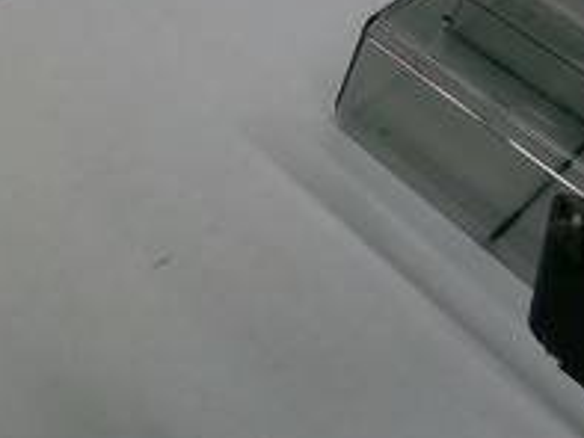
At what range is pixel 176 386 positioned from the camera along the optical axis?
6.66 inches

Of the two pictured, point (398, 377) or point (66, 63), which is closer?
point (398, 377)

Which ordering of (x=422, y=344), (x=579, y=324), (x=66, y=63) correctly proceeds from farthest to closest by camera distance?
(x=66, y=63), (x=422, y=344), (x=579, y=324)

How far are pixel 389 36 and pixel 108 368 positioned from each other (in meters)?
0.117

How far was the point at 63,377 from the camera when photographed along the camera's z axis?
163 mm

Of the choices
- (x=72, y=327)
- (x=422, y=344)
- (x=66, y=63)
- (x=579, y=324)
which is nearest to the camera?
(x=579, y=324)

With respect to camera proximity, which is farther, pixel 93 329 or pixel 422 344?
pixel 422 344

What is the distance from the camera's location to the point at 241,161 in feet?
0.684

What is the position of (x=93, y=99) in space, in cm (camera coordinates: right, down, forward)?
(-6.7, -4.0, 20.8)

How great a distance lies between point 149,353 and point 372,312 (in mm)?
64

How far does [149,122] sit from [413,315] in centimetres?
10.0

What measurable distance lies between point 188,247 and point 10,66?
0.302 feet

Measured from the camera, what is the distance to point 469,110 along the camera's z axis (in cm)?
18.6

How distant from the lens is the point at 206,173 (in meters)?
0.203

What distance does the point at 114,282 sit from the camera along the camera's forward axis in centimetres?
17.9

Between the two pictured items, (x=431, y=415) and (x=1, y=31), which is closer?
(x=431, y=415)

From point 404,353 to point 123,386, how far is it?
0.253 ft

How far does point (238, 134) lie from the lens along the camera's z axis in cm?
21.3

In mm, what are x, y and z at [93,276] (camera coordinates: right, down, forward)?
(-56, 17, 178)

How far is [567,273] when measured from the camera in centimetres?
9.0

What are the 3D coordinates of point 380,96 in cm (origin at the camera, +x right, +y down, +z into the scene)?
(2.5, -3.6, 19.5)

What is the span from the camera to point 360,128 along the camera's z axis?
0.693ft

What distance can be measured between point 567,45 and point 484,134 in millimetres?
101
